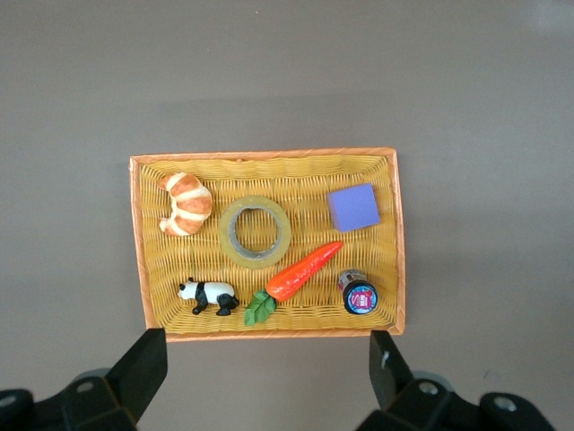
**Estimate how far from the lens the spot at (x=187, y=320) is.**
The camera is 557 mm from the spot at (x=187, y=320).

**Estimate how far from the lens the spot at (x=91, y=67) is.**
The camera is 559 mm from the spot at (x=91, y=67).

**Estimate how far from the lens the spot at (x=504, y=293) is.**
The camera is 593 mm from the spot at (x=504, y=293).

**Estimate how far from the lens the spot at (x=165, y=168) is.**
The camera is 535 mm from the spot at (x=165, y=168).

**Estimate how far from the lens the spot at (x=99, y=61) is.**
The camera is 559 mm from the spot at (x=99, y=61).

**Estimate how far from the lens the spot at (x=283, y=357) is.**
The camera is 599 mm from the spot at (x=283, y=357).

